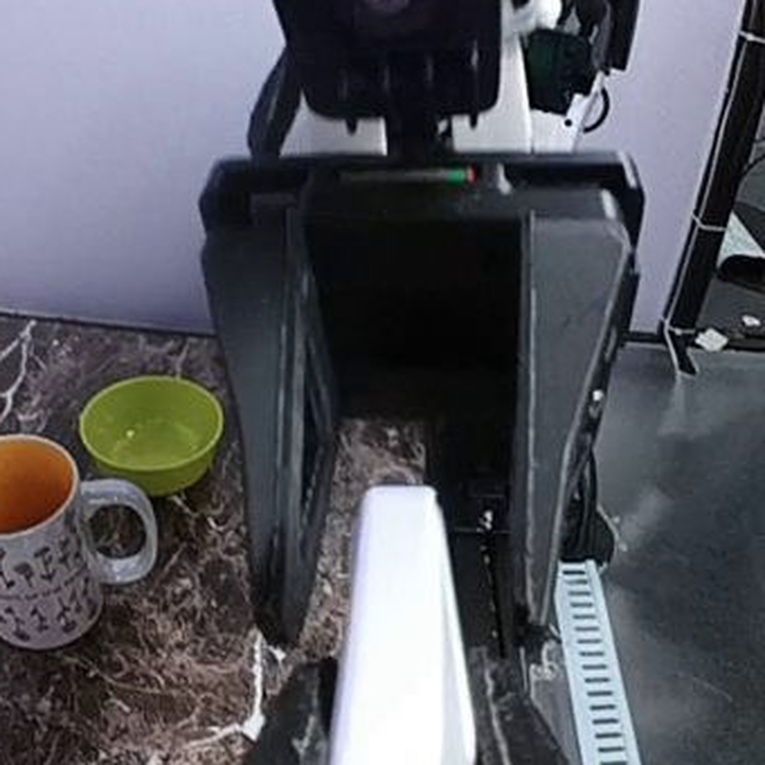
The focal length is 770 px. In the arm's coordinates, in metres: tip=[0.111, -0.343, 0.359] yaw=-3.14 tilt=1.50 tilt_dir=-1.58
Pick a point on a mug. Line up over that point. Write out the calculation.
Mug: pixel (16, 507)
Spot straight below the gripper: (404, 693)
Gap right in the picture ≈ -0.215 m
Gap up in the picture ≈ 0.265 m
Picture right, in the arm's axes = (cos(yaw), sin(yaw)) = (cos(-3.14), sin(-3.14)) = (-1.000, -0.002)
Picture up, in the arm's axes = (-sin(yaw), cos(yaw)) = (0.002, -1.000)
Move = gap right · picture right + gap up · picture up = -0.215 · (-1.000, -0.002) + 0.265 · (0.002, -1.000) = (0.216, -0.265) m
Goal = tip + move = (0.111, -0.343) + (0.216, -0.265) = (0.327, -0.608) m
Distance to move = √(0.216² + (-0.265)²) = 0.342 m
Lined up already (within 0.02 m)? 0.342 ≥ 0.02, so no
